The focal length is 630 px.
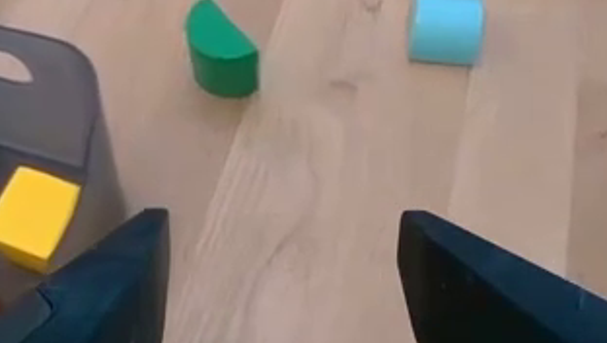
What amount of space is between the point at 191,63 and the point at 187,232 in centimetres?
7.9

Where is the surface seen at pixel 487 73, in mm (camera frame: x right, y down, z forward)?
(83, -45, 298)

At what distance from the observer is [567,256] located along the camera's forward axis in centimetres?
25.9

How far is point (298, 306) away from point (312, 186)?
2.03 inches

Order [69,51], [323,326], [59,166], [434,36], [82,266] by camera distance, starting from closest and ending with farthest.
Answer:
1. [82,266]
2. [69,51]
3. [323,326]
4. [59,166]
5. [434,36]

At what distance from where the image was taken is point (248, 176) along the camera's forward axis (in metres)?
0.27

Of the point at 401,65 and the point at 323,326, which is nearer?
the point at 323,326

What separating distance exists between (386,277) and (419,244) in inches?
6.13

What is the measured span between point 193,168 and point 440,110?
0.11 meters

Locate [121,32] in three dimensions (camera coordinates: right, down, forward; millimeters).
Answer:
(-91, -69, 303)

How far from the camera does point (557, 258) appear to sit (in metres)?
0.26

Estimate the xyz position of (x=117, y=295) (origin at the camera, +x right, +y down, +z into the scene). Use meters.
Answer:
(-0.022, 0.015, 0.074)

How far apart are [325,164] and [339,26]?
7.6 cm

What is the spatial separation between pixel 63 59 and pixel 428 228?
15.2 centimetres

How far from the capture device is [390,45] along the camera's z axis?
0.30m

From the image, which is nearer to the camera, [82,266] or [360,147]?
[82,266]

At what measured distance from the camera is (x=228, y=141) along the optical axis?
0.908 feet

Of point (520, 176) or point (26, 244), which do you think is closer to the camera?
point (26, 244)

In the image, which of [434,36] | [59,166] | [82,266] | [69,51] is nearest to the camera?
[82,266]

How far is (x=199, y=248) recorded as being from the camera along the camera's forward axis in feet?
0.83

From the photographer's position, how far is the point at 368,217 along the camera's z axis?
0.26 meters

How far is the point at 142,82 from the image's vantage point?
28.9 cm

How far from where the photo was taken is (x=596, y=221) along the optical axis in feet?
0.88
